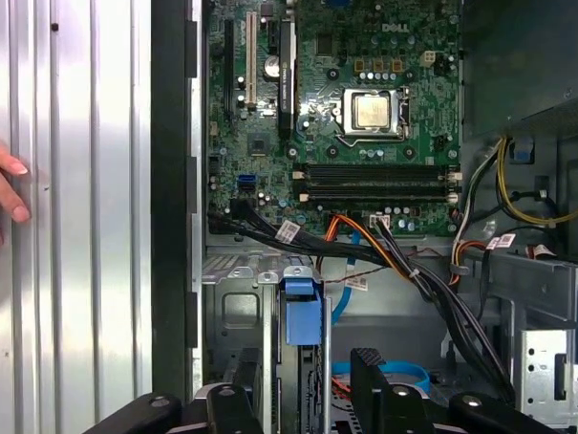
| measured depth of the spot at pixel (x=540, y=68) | 273 mm |
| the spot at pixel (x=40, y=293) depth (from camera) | 375 mm |
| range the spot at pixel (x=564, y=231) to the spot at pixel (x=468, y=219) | 95 mm |
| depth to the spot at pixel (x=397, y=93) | 369 mm |
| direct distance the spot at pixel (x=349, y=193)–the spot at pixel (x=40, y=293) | 325 mm |
